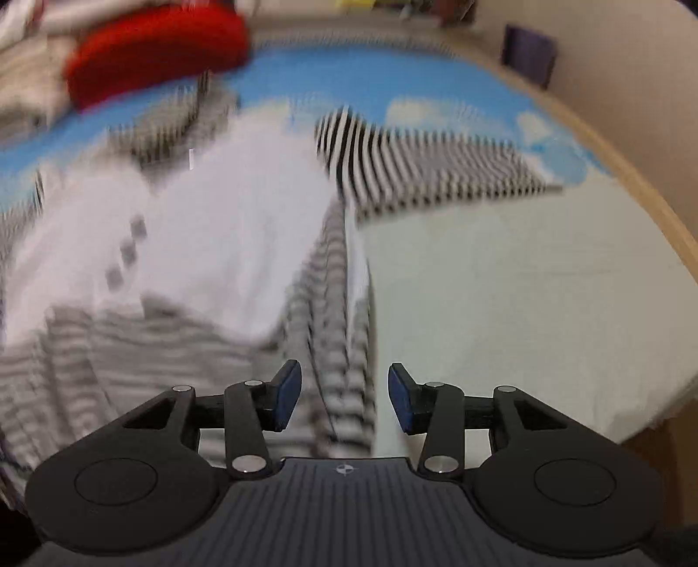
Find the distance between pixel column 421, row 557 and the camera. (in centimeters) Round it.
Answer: 4 centimeters.
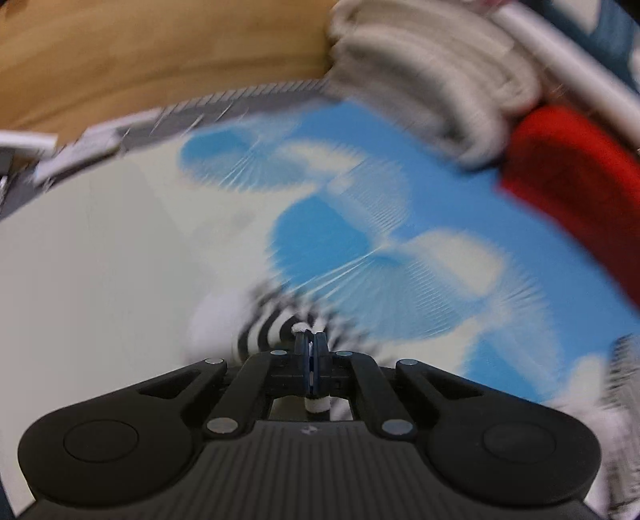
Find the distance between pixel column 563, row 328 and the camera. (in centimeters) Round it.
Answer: 34 centimeters.
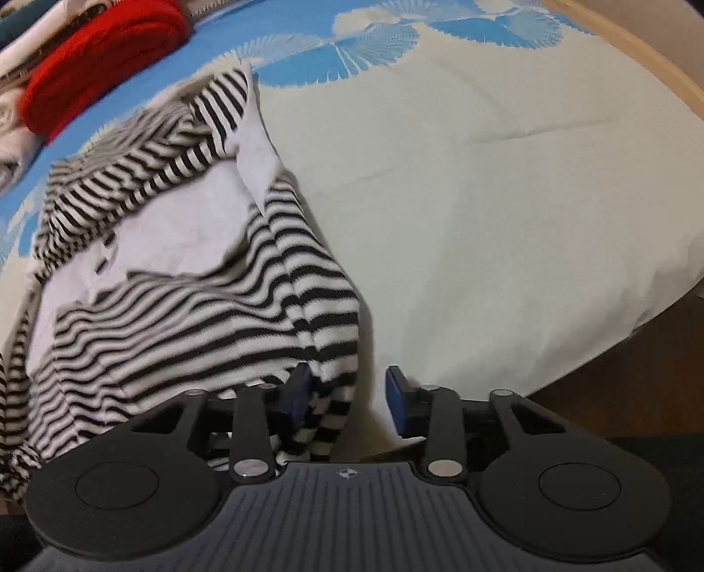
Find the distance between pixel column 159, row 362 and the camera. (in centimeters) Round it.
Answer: 21 centimeters.
